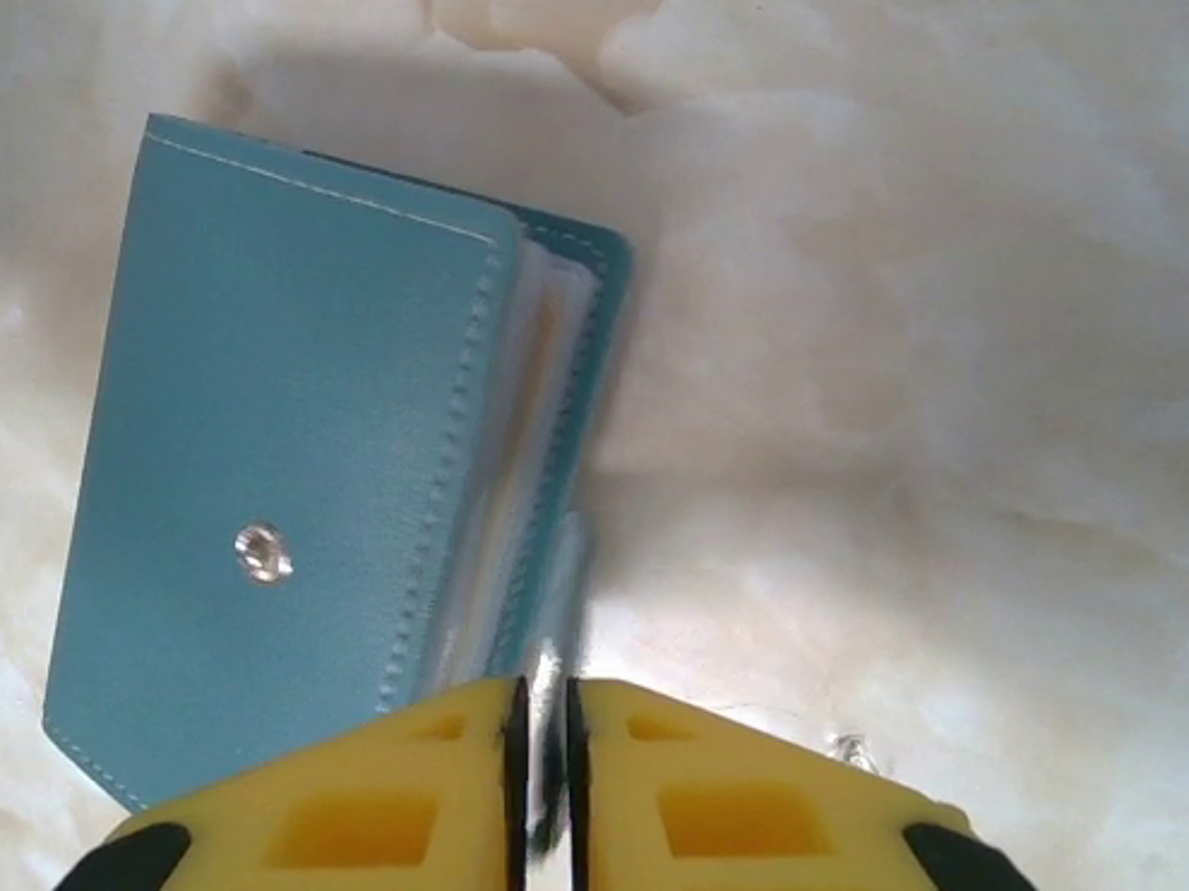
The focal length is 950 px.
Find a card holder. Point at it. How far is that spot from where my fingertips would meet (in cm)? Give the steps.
Where the fingertips would meet: at (549, 725), depth ≈ 9.3 cm
Card holder: at (311, 368), depth ≈ 12.3 cm
Ahead = object depth − fingertip depth = 12.3 − 9.3 = 3.0 cm
Right of the fingertips ≈ -3.1 cm
Down from the fingertips ≈ -3.5 cm
Distance = √(ahead² + right² + down²) = √(3.0² + (-3.1)² + (-3.5)²) = 5.6 cm
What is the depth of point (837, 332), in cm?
13.8
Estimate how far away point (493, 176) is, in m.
0.148
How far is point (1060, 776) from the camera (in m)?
0.136
